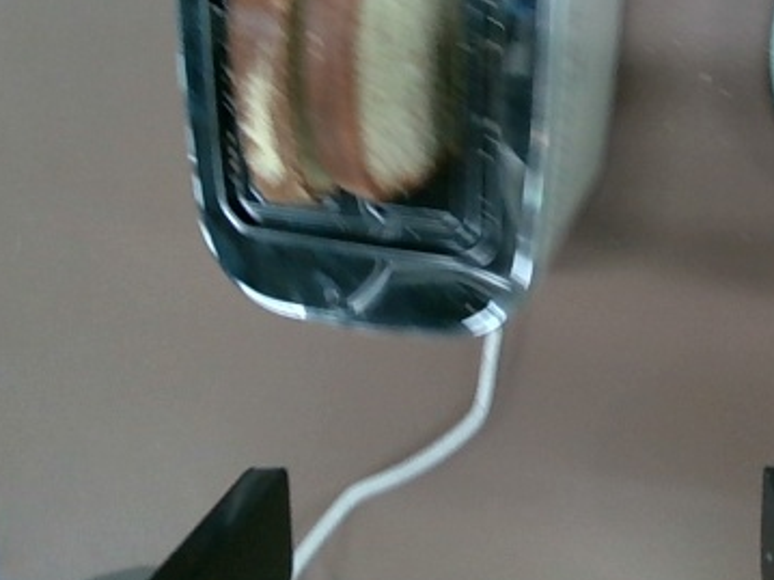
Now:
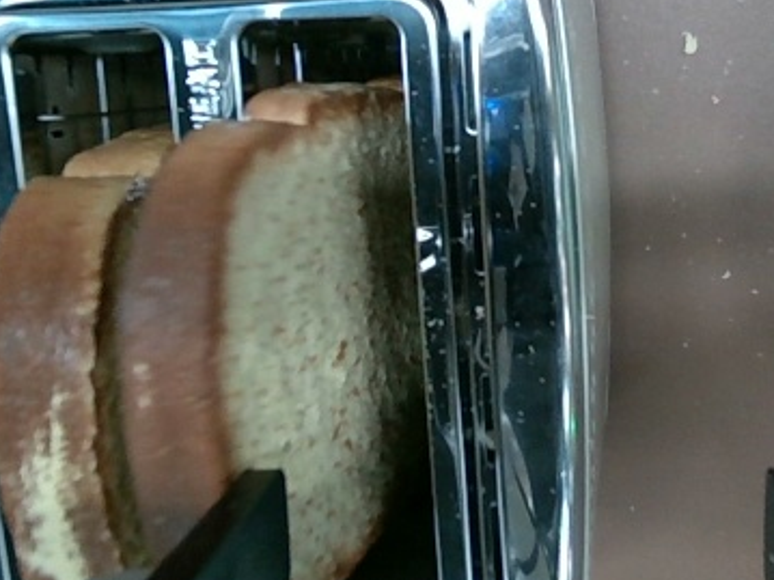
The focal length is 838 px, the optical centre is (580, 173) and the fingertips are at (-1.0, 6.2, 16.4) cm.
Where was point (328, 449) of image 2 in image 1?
[403, 111]
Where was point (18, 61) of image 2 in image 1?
out of view
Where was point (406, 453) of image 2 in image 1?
[446, 137]
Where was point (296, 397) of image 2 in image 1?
[390, 74]
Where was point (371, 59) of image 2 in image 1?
out of view
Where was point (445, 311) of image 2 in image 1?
[478, 44]
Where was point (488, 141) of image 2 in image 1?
out of view
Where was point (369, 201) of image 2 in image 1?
out of view
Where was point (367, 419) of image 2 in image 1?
[426, 103]
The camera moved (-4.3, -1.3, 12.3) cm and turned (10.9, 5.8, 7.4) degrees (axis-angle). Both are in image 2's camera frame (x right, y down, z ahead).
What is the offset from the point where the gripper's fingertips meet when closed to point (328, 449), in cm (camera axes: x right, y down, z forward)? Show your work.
Same point in image 1: (403, 111)
Lens distortion: small
Corrected for the turn = (403, 111) rotated by (-10.9, -5.8, -7.4) degrees = (314, 301)
Shift in y = 301 - 449 = -148 px
Pixels from centre = 301 - 173 = 128 px
Depth = (focal length · move down - pixels from centre · move ahead) / shift = (838 · (-1.3) - 128 · 12.3) / (-148) = (-1089.4 - 1574.4) / (-148) = -2663.8 / (-148) = 18.0 cm
Right of the camera = (x - centre x) · depth / focal length = (328 - 580) · 18.0 / 838 = -5.4 cm
Down from the camera = (y - centre y) · depth / focal length = (449 - 173) · 18.0 / 838 = 5.9 cm
From the fingertips = (right, down, depth) - fingertips = (-5.4, 5.9, 18.0) - (-1.0, 6.2, 16.4) = (-4.4, -0.3, 1.6) cm
Between the fingers? no
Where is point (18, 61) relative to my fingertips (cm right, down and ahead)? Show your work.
Same point in image 1: out of view, so can't triangulate
Estimated depth ≈ 18.4 cm
Right of the camera ≈ -12.5 cm
Down from the camera ≈ -2.5 cm
From the fingertips = (right, down, depth) - fingertips = (-12.5, -2.5, 18.4) - (-1.0, 6.2, 16.4) = (-11.5, -8.7, 2.0) cm
Between the fingers? no
